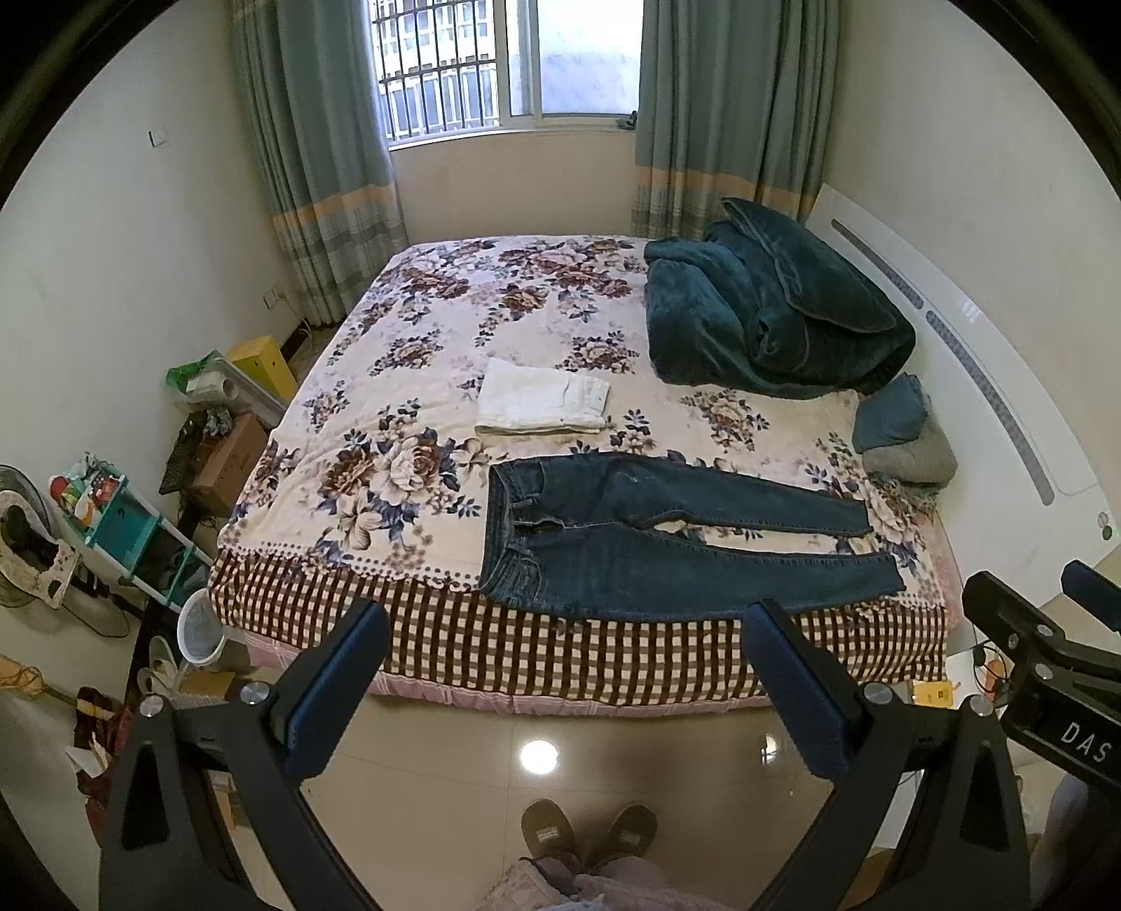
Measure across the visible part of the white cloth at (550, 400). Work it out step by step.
Actual span ≈ 31.3 cm
Endpoints: (479, 394), (605, 406)
Span in the image = √((605 − 479)² + (406 − 394)²) = 127 px
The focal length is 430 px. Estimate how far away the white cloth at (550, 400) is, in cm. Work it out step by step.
Distance = focal length × actual span ÷ span in the image = 430 × 31.3 ÷ 127 = 106.0 cm
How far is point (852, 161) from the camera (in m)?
1.093
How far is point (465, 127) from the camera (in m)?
1.585
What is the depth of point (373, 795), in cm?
83.0
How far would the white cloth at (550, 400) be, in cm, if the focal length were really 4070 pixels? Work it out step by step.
Distance = focal length × actual span ÷ span in the image = 4070 × 31.3 ÷ 127 = 1003.1 cm
